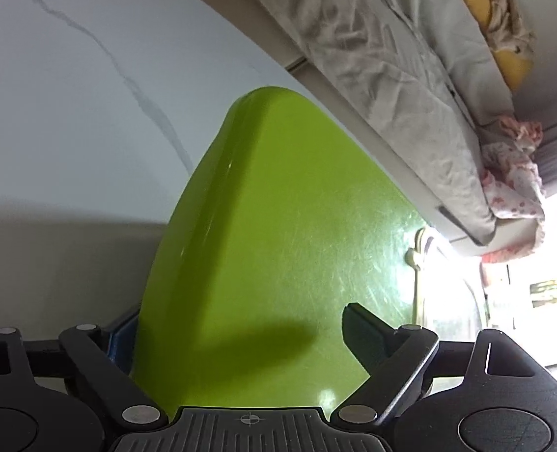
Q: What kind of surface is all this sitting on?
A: It's a smooth white or pale grey surface with grey, marble-like veins.
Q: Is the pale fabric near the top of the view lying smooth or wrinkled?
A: It's wrinkled.
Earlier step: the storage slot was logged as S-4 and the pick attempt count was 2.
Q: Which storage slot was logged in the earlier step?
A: The storage slot was logged as S-4.
Q: Check whether the distance from the camera to the white marble table located at [3, 117] exceeds 4.3 in.
A: yes
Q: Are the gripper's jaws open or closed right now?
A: They're open.
